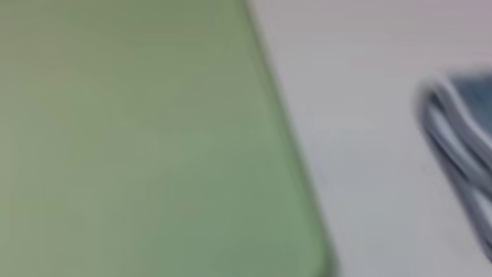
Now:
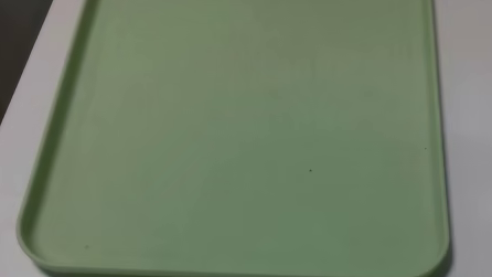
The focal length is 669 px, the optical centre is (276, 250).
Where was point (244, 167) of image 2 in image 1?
[108, 230]
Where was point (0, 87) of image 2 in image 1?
out of view
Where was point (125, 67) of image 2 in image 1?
out of view
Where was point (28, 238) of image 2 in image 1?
out of view
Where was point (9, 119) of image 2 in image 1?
out of view
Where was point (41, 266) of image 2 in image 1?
out of view
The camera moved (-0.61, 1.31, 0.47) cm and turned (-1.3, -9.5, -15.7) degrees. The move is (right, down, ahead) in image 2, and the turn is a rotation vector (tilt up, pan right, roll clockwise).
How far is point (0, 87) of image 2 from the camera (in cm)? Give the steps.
Match in image 1: out of view, so can't triangulate
Estimated depth ≈ 89.4 cm
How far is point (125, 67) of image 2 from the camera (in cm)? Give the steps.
Match in image 1: out of view, so can't triangulate
Estimated depth ≈ 48.2 cm
